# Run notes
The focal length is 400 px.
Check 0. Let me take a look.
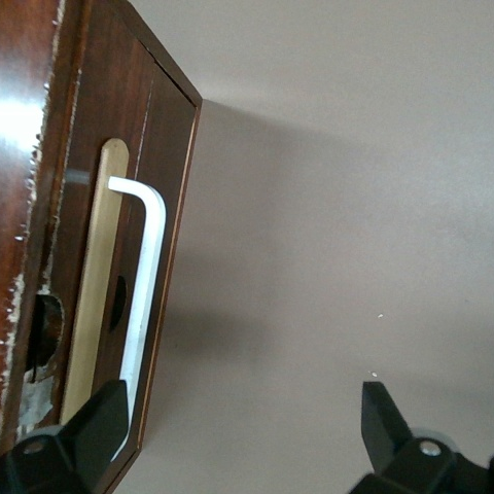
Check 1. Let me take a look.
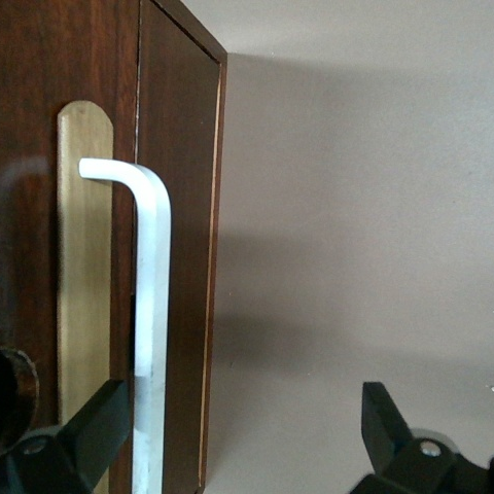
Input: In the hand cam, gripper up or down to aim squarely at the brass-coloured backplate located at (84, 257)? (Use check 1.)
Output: up
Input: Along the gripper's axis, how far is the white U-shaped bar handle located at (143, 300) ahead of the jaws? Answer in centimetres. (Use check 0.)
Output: 5.9
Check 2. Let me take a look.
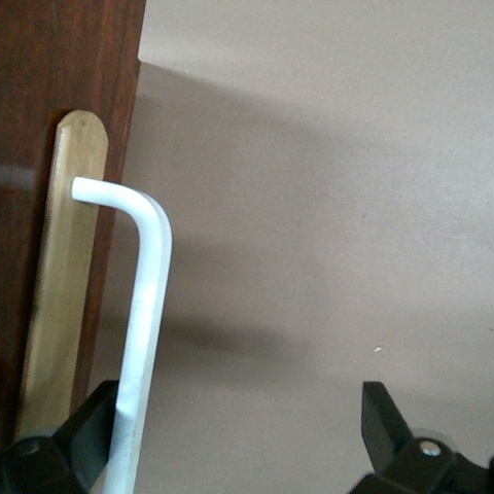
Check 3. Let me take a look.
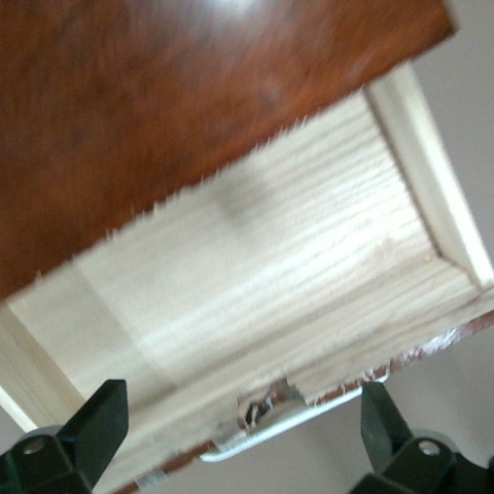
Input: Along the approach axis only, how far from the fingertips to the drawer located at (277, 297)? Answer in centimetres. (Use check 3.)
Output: 14.3
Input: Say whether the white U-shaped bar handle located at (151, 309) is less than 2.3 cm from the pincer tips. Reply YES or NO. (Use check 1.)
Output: NO.
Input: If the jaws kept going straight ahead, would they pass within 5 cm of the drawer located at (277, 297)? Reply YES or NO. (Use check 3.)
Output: YES.
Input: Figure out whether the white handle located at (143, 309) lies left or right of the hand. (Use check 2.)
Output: left
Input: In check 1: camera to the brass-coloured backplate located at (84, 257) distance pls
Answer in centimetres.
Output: 15.3
